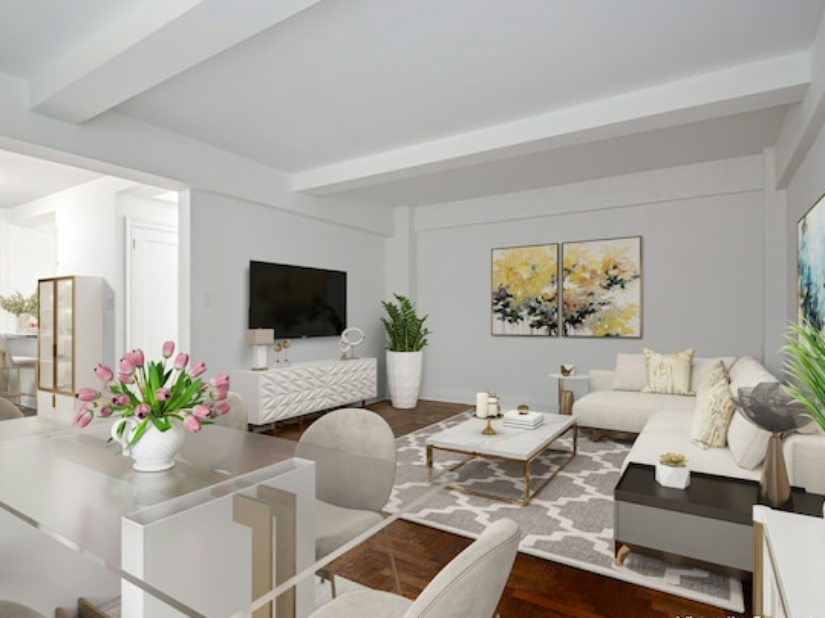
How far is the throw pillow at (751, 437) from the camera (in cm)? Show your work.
Endpoints: (742, 415), (742, 469)
Real size ≈ 27.1 cm
Size in pixels = 469 - 415 = 54 px
Focal length ≈ 530 px
Distance from the camera = focal length × real size / size in pixels = 530 × 27.1 / 54 = 266.0 cm
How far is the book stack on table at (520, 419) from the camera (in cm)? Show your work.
Endpoints: (502, 419), (543, 421)
Real size ≈ 30.7 cm
Size in pixels = √((543 - 502)² + (421 - 419)²) = 41 px
Distance from the camera = focal length × real size / size in pixels = 530 × 30.7 / 41 = 396.9 cm
